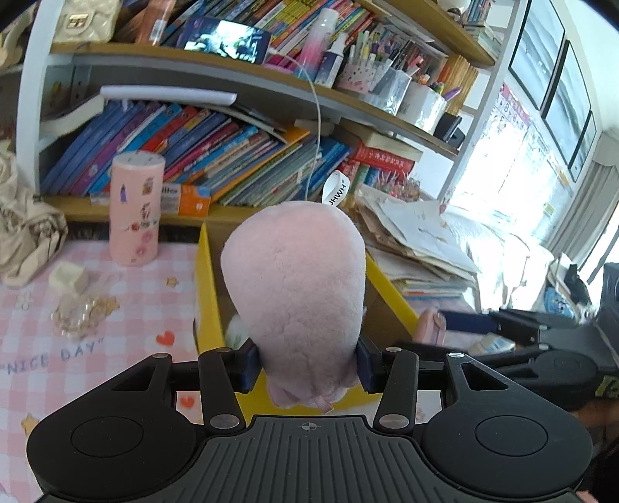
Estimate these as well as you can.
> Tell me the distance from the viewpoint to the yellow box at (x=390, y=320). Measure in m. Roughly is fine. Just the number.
0.37
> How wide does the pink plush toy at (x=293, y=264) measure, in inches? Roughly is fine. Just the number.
2
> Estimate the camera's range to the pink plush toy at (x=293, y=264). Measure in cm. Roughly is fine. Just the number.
11
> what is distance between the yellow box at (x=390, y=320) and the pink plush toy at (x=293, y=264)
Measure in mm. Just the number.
289
